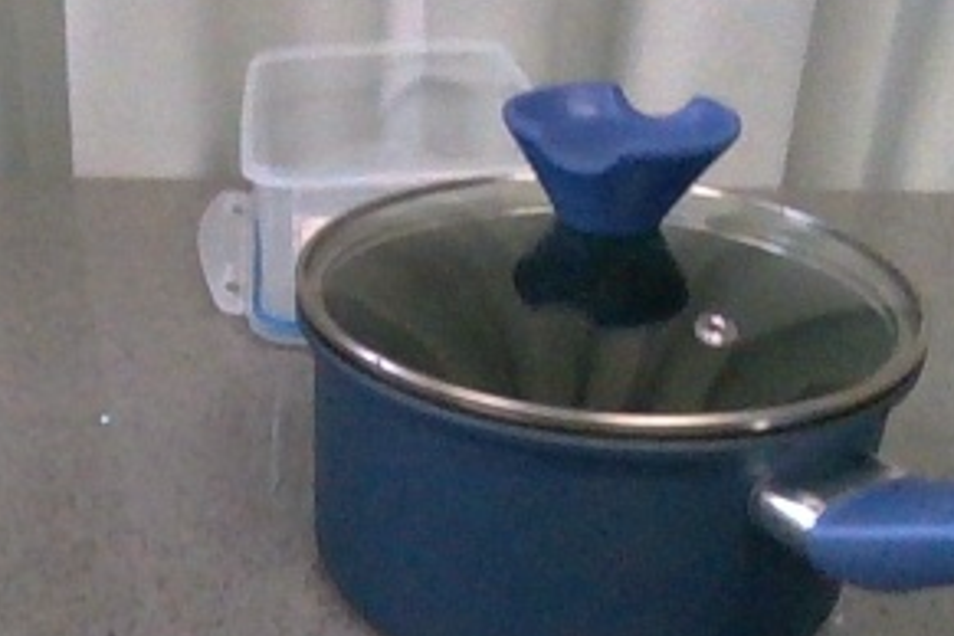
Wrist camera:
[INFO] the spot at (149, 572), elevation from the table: 0cm
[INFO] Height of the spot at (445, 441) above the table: 8cm
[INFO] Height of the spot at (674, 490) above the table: 7cm
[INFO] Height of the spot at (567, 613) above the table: 3cm
